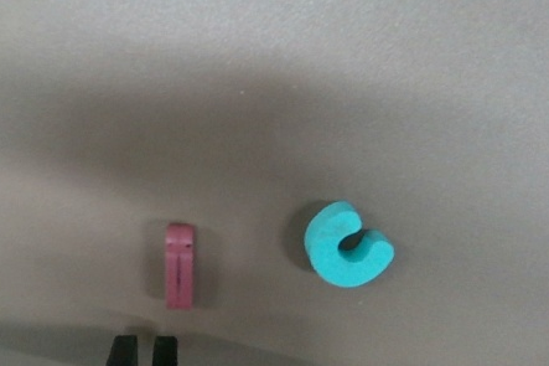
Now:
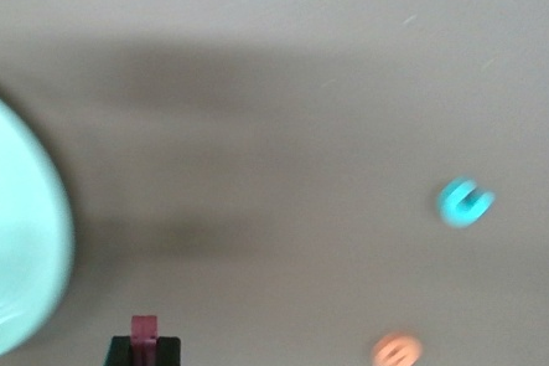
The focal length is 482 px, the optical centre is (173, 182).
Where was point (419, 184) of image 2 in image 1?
[269, 199]
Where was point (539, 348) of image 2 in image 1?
out of view
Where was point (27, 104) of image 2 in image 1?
out of view
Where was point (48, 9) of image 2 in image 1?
out of view
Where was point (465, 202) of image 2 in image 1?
[343, 252]
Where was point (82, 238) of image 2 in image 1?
out of view
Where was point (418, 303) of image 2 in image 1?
out of view
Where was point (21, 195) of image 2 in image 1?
out of view
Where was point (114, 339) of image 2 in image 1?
on the gripper
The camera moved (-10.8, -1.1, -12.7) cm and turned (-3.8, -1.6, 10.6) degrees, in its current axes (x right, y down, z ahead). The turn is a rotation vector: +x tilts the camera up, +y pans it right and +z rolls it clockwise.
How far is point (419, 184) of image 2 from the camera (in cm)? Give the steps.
In image 1: (269, 199)
Lens distortion: small
Without the rotation = (269, 199) rotated by (3.8, 1.6, -10.6) degrees = (282, 148)
Shift in x = 282 - 419 = -137 px
Pixels from centre = 282 - 173 = 109 px
Depth = (focal length · move right - pixels from centre · move ahead) / shift = (482 · (-10.8) - 109 · (-12.7)) / (-137) = (-5205.6 - (-1384.3)) / (-137) = -3821.3 / (-137) = 27.9 cm
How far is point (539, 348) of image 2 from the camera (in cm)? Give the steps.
In image 1: out of view, so can't triangulate
Depth by eye ≈ 31.3 cm
